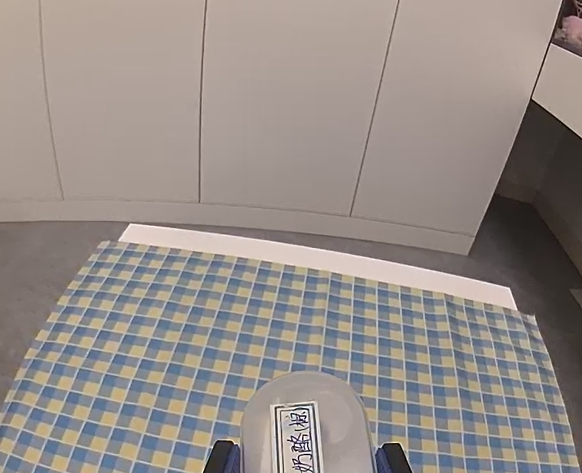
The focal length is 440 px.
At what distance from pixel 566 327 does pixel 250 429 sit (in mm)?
1451

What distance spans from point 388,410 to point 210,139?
3.296 ft

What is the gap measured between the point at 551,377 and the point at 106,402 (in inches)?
19.48

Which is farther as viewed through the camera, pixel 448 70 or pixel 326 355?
pixel 448 70

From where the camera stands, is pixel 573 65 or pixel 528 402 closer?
pixel 528 402

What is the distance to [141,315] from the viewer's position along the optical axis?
0.445m

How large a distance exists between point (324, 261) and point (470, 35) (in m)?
0.862

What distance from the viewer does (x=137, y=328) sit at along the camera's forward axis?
0.431 meters

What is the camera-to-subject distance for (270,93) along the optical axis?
1.148 metres

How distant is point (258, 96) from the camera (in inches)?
45.25

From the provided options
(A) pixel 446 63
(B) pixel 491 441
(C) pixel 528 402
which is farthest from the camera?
(A) pixel 446 63

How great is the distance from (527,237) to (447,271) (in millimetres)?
560

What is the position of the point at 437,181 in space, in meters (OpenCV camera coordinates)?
(0.440, -0.183, 1.287)

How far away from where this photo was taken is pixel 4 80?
3.480 ft

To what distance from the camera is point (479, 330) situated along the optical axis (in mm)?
487

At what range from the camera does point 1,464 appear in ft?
0.917

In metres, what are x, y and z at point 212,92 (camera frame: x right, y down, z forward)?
(-0.210, -0.402, 1.141)

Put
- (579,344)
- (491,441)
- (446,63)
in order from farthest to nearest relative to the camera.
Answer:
(579,344) → (446,63) → (491,441)

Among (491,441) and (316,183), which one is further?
(316,183)

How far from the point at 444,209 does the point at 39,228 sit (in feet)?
4.378

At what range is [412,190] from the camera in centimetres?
131.0

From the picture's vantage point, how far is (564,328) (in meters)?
1.208

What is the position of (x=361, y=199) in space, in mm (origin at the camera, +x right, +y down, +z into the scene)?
(214, -119, 1335)
